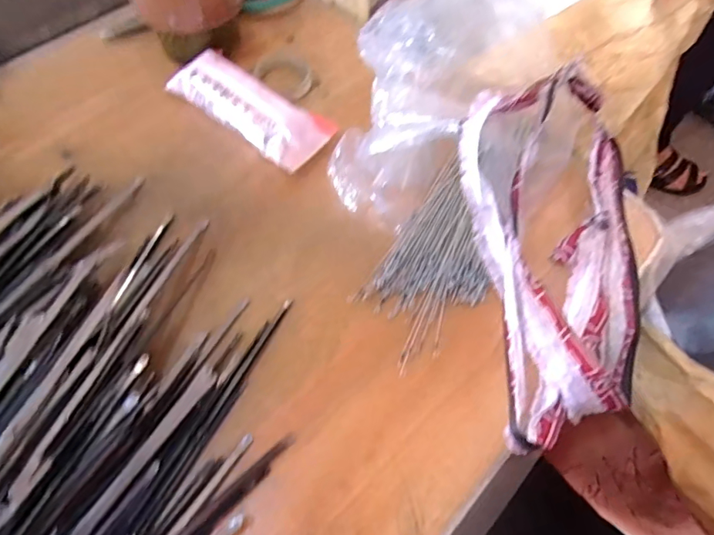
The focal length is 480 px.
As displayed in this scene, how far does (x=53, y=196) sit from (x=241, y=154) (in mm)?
126

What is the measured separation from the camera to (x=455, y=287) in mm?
301

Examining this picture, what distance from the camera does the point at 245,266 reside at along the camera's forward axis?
1.024ft

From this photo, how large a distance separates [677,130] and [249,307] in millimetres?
1223

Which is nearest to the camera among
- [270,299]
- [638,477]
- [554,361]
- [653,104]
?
[554,361]

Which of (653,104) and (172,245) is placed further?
(653,104)

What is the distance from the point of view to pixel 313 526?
24.0cm

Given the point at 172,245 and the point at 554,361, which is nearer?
the point at 554,361

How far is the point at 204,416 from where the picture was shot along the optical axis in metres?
0.258

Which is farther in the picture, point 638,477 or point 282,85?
point 638,477

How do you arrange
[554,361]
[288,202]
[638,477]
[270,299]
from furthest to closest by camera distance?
1. [638,477]
2. [288,202]
3. [270,299]
4. [554,361]

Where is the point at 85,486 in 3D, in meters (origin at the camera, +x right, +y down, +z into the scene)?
(-0.125, 0.101, 0.223)

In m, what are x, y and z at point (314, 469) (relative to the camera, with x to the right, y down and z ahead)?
(-0.022, 0.107, 0.254)

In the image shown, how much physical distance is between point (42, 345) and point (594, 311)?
0.973ft

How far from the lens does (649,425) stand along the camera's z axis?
35.1 centimetres

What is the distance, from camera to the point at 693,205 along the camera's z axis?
1143 mm

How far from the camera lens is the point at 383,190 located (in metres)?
0.304

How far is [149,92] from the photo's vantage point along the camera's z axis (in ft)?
1.271

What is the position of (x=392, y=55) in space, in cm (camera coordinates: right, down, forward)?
(2.4, -14.1, 31.9)

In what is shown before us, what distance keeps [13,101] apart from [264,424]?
32.9 centimetres

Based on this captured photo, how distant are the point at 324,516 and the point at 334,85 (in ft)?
1.028

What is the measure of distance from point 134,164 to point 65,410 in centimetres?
18.6

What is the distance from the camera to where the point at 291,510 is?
0.243m
